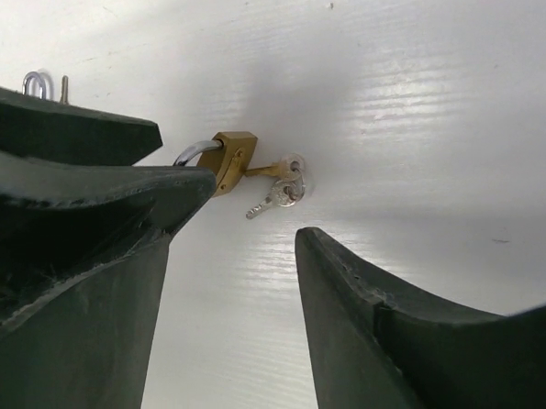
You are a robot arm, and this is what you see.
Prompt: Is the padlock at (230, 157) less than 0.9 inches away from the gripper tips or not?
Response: nope

